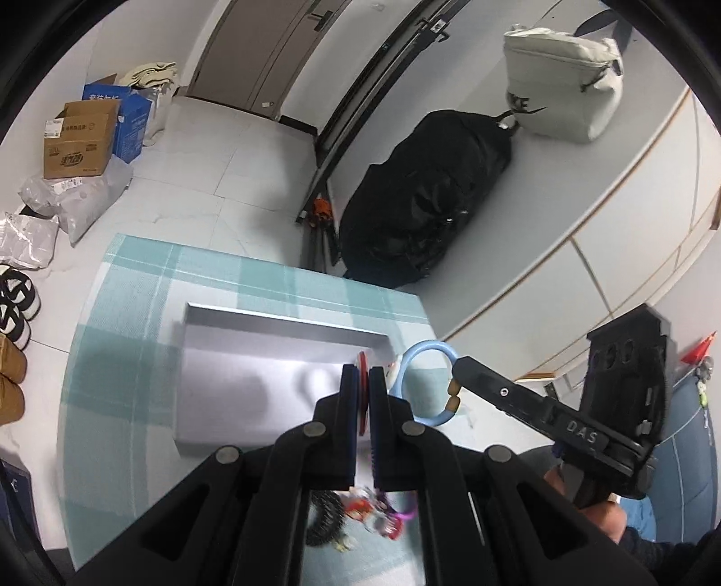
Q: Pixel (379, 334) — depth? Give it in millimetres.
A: About 259mm.
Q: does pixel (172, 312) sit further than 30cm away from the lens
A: No.
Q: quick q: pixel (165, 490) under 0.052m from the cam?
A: No.
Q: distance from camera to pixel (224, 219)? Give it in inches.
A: About 36.5in.
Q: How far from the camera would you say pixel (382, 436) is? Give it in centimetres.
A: About 7.9cm.
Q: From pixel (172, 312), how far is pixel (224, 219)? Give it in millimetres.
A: About 858mm.
